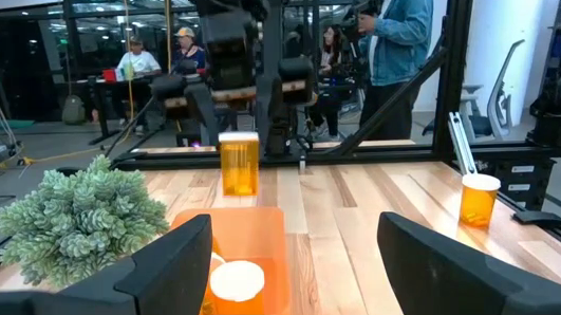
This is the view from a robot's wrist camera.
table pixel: column 338, row 219
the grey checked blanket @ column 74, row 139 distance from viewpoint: no grey checked blanket in this image
